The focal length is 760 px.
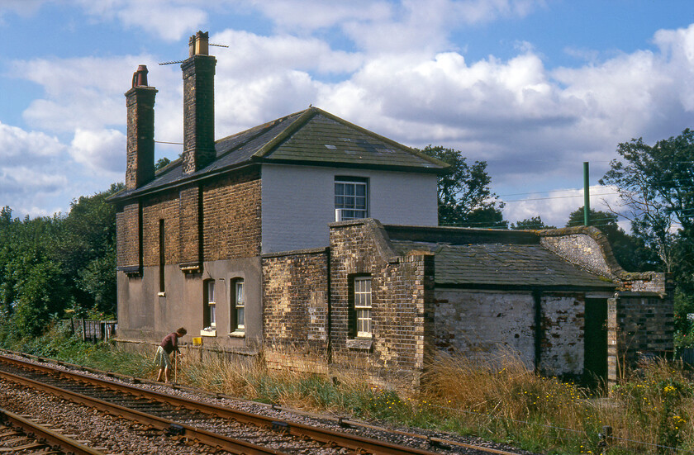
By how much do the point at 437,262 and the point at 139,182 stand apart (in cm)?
1440

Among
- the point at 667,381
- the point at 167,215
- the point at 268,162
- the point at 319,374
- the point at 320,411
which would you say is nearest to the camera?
the point at 667,381

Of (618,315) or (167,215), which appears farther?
(167,215)

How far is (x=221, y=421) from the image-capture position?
40.1ft

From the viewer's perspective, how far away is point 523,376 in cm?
1271

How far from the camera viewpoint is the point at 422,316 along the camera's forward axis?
1409 cm

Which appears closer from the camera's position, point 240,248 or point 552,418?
point 552,418

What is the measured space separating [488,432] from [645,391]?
8.03 ft

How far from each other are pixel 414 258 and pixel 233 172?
27.2 ft

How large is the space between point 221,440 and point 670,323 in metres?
11.0

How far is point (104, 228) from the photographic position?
135 ft

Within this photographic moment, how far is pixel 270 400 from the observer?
14.6m

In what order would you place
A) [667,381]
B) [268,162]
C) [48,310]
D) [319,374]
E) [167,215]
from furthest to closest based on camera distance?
[48,310], [167,215], [268,162], [319,374], [667,381]

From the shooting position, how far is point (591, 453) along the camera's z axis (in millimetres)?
9656

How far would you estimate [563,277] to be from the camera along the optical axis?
17.2m

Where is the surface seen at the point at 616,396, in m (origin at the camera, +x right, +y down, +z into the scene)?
(4.46, 2.80, 12.61)

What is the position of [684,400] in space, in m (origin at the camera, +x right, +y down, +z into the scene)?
(4.90, 2.52, 11.06)

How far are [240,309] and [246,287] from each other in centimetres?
98

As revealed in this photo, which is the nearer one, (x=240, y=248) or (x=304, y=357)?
(x=304, y=357)

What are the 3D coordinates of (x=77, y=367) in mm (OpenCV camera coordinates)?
(-8010, 4171, 22641)

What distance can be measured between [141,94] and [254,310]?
1106cm

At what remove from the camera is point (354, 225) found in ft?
52.8

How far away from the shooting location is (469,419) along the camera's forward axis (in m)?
11.8
